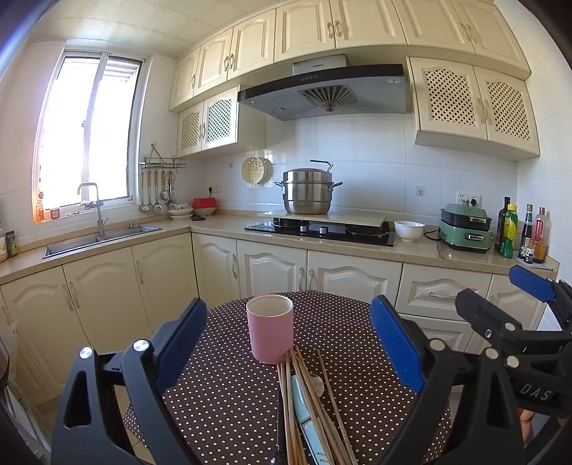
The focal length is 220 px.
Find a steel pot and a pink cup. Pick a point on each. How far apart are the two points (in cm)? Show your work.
Steel pot: pixel (307, 191), depth ≈ 113.8 cm
Pink cup: pixel (270, 332), depth ≈ 34.4 cm
Gap across the image ≈ 42.5 cm
Depth gap = 113.8 - 34.4 = 79.4 cm
Straight-line distance = sqrt(gap across the image^2 + depth gap^2) = sqrt(42.5^2 + 79.4^2) = 90.1 cm
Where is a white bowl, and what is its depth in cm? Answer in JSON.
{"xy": [408, 230], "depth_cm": 87.9}
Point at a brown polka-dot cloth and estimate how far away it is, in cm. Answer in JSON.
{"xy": [222, 393], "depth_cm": 27.5}
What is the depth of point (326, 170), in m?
1.262
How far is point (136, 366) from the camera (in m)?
0.054
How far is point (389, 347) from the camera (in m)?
0.086
